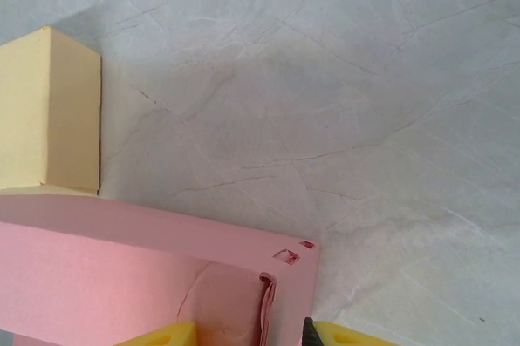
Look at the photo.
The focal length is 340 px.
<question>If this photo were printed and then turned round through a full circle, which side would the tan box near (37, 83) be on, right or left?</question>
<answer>left</answer>
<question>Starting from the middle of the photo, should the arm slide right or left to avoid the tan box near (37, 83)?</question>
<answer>right</answer>
